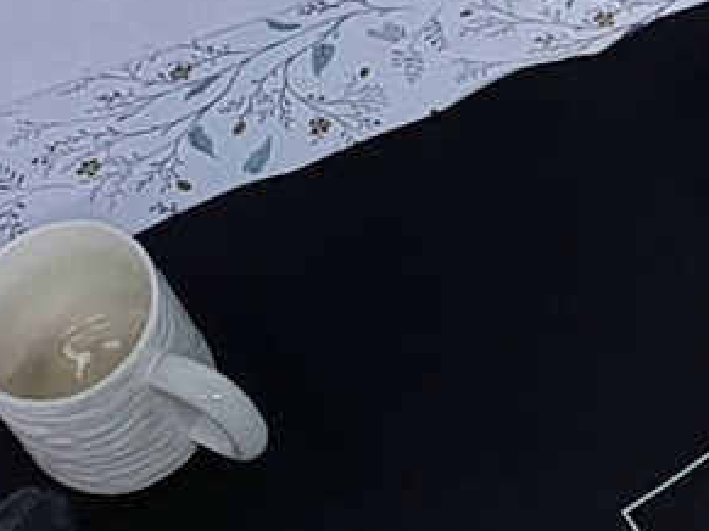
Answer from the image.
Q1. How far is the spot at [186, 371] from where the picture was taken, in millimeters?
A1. about 318 millimeters

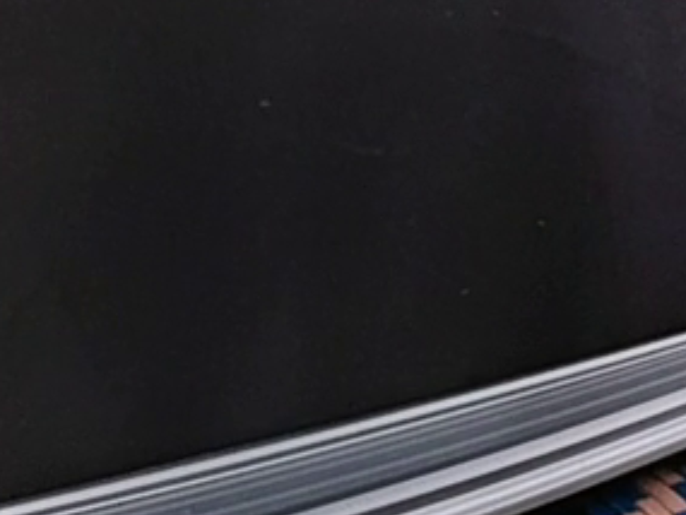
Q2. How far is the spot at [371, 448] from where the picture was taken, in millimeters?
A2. about 100 millimeters

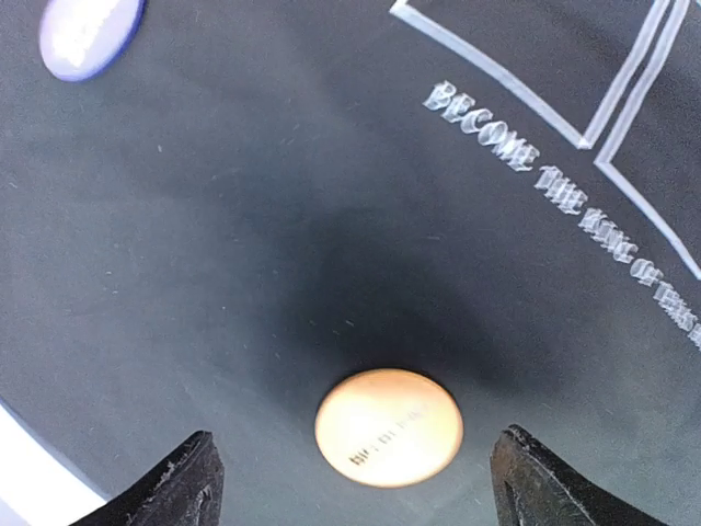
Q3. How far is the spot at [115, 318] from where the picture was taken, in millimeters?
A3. about 116 millimeters

